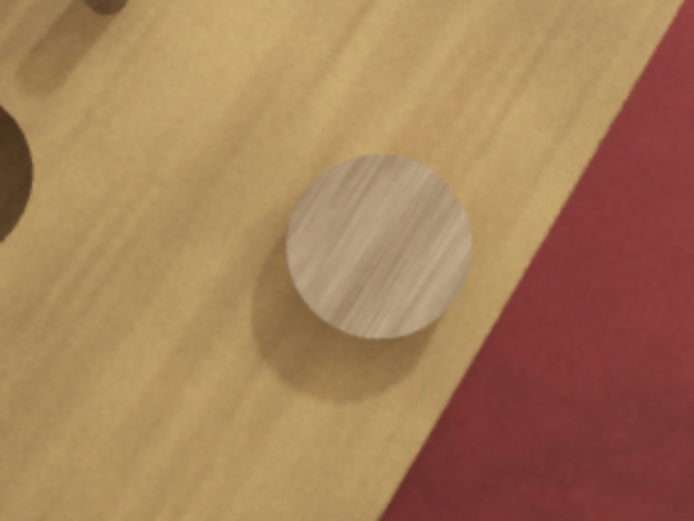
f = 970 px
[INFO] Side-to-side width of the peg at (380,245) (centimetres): 3
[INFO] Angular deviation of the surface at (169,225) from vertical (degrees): 90
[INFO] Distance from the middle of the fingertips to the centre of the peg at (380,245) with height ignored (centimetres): 2
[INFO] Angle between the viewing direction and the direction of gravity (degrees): 4
